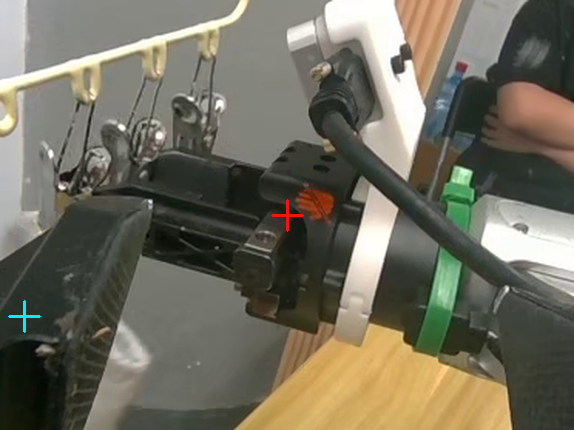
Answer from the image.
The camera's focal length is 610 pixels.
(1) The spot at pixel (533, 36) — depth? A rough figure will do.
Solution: Close to 108 centimeters.
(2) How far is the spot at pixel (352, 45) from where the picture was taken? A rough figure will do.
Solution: I'd estimate 17 centimeters.
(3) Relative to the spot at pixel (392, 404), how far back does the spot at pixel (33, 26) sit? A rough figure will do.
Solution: by 51 centimeters
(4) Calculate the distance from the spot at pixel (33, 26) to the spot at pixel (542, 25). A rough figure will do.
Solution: Best guess: 86 centimeters.
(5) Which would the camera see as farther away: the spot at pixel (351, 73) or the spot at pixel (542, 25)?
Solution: That would be the spot at pixel (542, 25).
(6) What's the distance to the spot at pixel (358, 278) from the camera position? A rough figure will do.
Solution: That's 19 centimeters.
